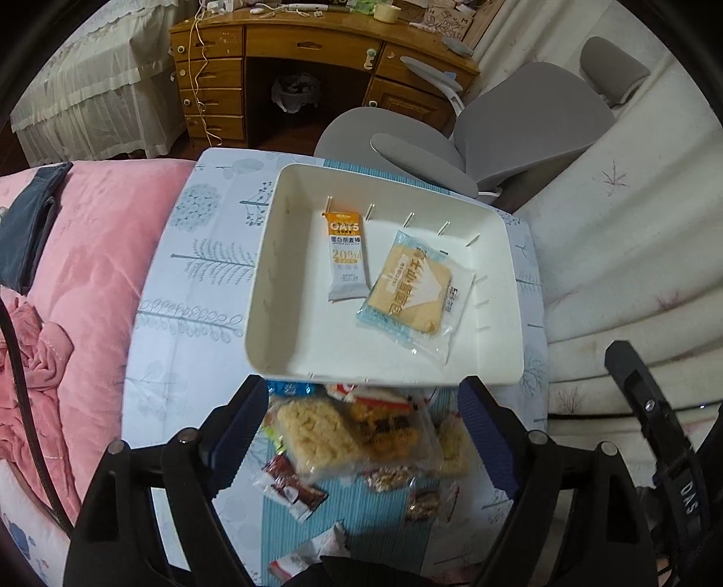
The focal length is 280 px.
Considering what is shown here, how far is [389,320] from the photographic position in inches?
13.93

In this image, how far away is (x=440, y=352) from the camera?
1.157ft

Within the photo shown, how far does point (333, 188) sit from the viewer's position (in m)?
0.340

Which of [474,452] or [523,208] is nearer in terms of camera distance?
[474,452]

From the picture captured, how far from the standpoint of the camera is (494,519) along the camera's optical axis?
316mm

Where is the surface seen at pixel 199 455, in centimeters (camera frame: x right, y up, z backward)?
(-4.8, -4.4, -6.4)

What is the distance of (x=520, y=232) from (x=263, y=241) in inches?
19.42

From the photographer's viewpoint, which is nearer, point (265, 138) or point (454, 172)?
point (454, 172)

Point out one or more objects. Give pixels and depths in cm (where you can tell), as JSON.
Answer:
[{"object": "orange-and-white oat bar", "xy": [346, 258], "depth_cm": 35.4}, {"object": "wooden desk", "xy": [316, 50]}, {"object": "white curtain", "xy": [633, 226]}, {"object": "clear-wrapped bread slice", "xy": [414, 291]}, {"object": "pink quilt", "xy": [82, 271]}, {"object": "white tray", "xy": [497, 370], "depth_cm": 33.5}]

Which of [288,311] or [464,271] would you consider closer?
[288,311]

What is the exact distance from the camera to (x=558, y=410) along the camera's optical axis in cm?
37.3

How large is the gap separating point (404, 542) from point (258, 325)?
352 mm

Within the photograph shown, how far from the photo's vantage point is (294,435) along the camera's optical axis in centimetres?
22.6

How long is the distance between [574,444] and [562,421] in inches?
2.35

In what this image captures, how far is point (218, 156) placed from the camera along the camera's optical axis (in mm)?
378

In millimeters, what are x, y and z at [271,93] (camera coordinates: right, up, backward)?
(-455, 1090, -1063)

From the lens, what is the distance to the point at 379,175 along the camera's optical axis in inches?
17.25

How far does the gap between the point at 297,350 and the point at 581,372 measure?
44.5cm
